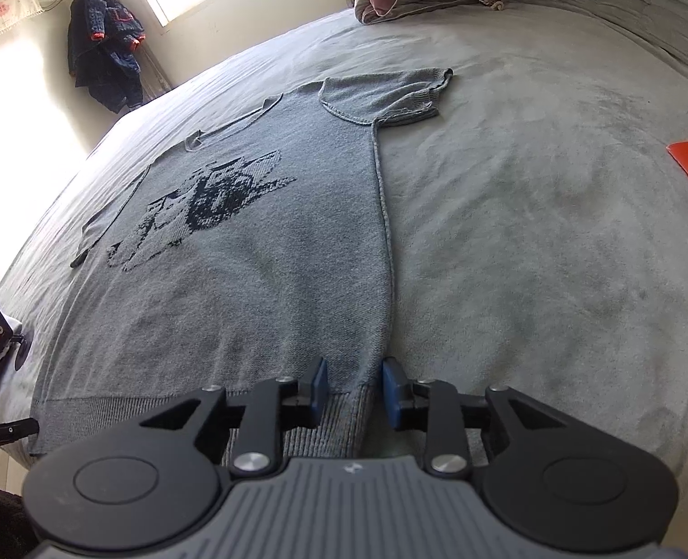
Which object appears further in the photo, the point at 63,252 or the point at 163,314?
the point at 63,252

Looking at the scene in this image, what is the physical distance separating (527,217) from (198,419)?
0.200 m

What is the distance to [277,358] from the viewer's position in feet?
0.595

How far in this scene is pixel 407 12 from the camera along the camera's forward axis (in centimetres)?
67.8

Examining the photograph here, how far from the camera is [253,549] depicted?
36 millimetres

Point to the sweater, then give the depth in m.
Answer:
[258,265], 0.239 m

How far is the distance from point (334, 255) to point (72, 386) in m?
0.297

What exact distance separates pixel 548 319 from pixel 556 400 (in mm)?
42

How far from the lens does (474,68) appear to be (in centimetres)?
34.4

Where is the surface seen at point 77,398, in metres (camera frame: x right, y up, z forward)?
(-0.254, -0.111, 0.229)

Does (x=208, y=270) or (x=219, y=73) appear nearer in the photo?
(x=208, y=270)

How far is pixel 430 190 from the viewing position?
0.748 ft

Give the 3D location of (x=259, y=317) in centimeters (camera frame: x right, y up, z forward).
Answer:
(-5.3, -2.3, 20.5)

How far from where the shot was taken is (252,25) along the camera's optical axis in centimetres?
190.3

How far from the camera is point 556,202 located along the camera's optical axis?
183 mm

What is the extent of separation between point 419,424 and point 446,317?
0.273ft

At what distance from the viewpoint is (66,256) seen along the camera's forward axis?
1.634 feet

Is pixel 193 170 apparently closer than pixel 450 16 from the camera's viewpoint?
Yes
